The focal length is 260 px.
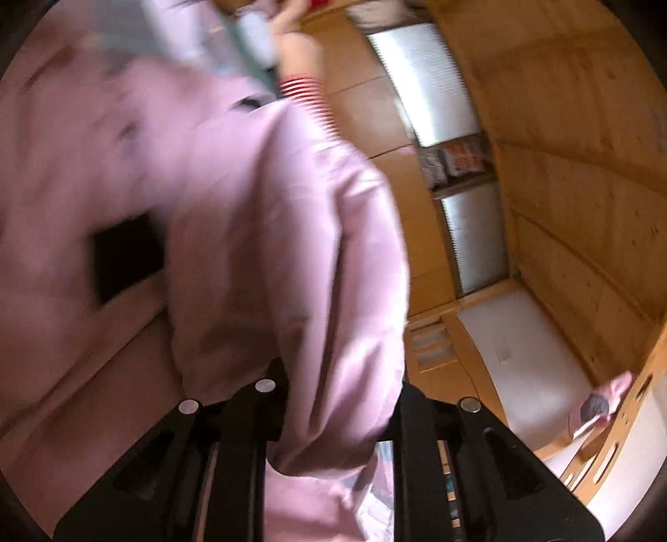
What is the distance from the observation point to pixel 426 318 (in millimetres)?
1728

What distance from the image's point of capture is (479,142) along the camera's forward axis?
4.105ft

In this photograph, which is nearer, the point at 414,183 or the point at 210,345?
the point at 210,345

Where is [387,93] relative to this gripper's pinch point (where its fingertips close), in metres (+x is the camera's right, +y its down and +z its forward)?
(0.308, -1.001, 0.981)

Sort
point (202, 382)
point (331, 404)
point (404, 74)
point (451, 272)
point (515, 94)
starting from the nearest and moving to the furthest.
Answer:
point (331, 404)
point (202, 382)
point (515, 94)
point (404, 74)
point (451, 272)

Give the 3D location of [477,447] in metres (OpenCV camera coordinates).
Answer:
(0.040, 0.048, 0.049)

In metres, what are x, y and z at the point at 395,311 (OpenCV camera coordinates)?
(0.023, 0.014, 0.088)

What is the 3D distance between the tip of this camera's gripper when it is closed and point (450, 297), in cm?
182.3

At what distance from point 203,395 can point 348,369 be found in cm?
9.0

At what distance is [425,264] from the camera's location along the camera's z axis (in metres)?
1.588

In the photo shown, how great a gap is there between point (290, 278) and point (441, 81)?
61.99 inches

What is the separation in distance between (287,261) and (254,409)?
0.180ft

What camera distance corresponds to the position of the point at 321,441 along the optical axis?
7.6cm

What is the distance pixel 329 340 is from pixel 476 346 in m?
1.650

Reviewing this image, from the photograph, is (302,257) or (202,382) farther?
(202,382)

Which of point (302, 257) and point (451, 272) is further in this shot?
point (451, 272)

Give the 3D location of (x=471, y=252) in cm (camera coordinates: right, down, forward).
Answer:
(95.6, -13.4, 154.5)

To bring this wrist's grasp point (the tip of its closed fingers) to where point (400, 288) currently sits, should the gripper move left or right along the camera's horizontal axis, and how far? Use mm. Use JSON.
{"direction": "right", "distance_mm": 24}

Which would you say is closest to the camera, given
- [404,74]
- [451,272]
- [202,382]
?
[202,382]

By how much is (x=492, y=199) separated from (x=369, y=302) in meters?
1.724

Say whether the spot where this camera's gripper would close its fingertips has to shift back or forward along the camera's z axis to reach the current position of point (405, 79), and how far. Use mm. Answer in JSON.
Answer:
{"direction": "forward", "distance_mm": 926}

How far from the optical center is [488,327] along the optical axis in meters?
1.428

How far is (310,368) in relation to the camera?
0.083 m

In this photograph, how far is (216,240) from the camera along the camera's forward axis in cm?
12.3

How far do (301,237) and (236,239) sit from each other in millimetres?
44

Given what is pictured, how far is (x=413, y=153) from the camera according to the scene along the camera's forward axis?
4.196 feet

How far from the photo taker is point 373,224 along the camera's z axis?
0.323 ft
